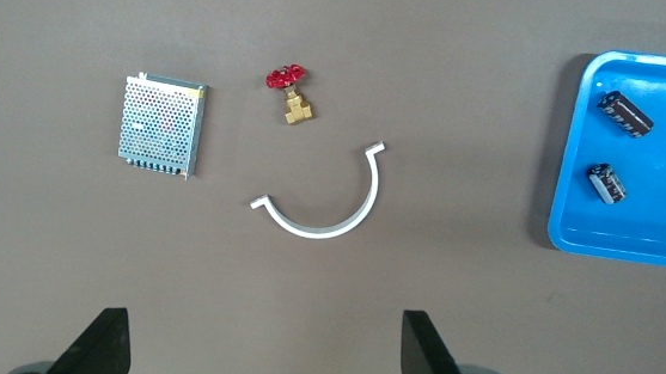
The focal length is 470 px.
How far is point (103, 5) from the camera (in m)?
0.63
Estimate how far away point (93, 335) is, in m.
0.13
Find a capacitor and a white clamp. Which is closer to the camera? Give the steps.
Capacitor: at (621, 110), depth ≈ 56.9 cm
White clamp: at (342, 227), depth ≈ 63.6 cm
Comparison: 56.9 < 63.6
Answer: capacitor
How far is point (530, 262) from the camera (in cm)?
64.6
